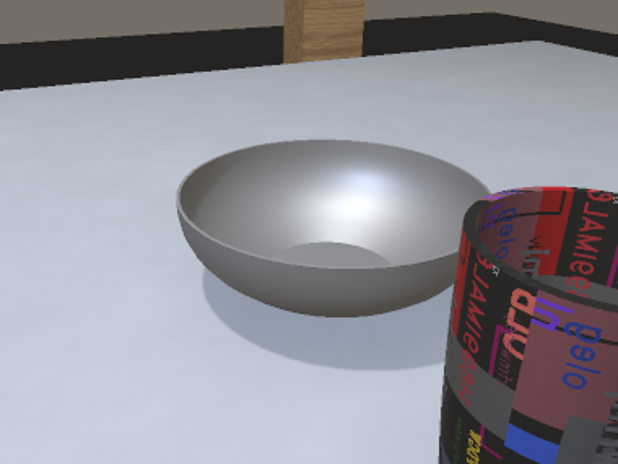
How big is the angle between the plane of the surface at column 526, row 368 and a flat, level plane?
around 89 degrees

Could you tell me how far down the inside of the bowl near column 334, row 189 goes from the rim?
around 52mm

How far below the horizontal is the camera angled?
around 27 degrees

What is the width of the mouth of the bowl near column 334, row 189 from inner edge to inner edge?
around 164mm

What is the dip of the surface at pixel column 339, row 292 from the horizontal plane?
around 76 degrees

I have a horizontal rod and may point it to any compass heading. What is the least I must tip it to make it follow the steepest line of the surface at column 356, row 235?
around 27 degrees

